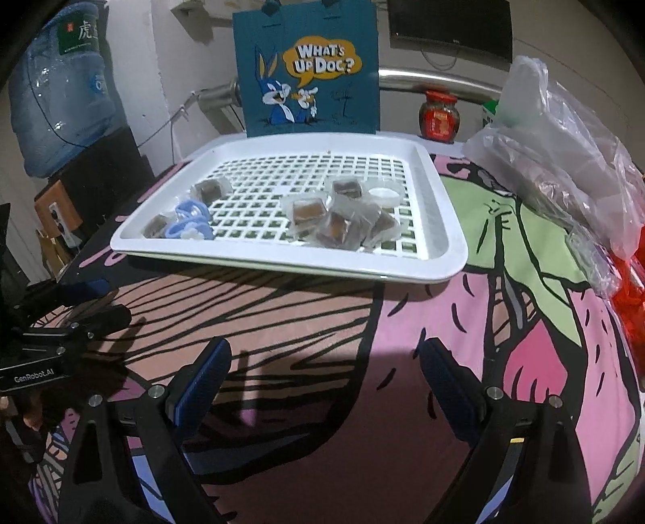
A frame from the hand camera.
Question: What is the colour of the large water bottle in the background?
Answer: The large water bottle is a translucent blue.

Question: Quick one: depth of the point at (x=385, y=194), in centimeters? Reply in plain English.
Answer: Roughly 22.7 cm from the viewpoint.

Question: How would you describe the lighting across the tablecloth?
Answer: The lighting is uneven, with bright patches and shadows falling across the cloth.

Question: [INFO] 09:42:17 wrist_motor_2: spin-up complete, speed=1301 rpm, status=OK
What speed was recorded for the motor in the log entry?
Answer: 1301 rpm

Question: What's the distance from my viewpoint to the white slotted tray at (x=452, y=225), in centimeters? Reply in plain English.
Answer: About 15.7 cm.

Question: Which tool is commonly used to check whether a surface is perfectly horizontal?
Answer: A spirit level

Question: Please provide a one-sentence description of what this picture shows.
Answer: A white tray holding several small wrapped items rests on a table covered with a colourful cartoon-print cloth, with black gripper parts visible in the foreground.

